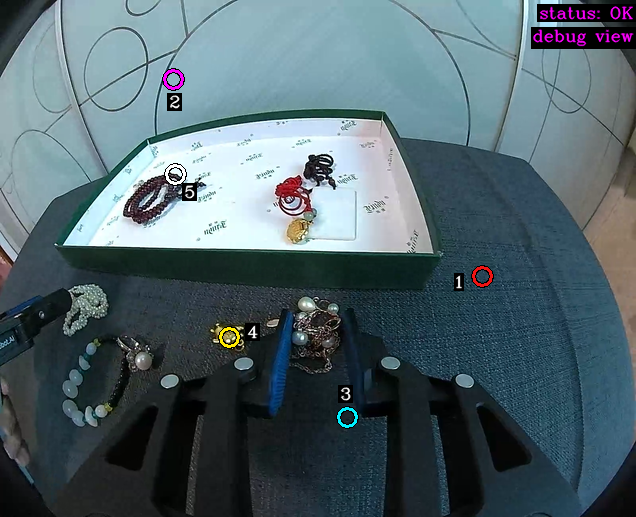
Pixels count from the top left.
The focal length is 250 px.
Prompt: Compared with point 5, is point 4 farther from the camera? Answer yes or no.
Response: no

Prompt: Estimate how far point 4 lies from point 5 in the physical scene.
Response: roughly 22.3cm

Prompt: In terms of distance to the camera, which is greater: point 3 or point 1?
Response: I think point 1.

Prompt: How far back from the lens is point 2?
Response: Approximately 22.7cm.

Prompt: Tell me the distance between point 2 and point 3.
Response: Approximately 41.0cm.

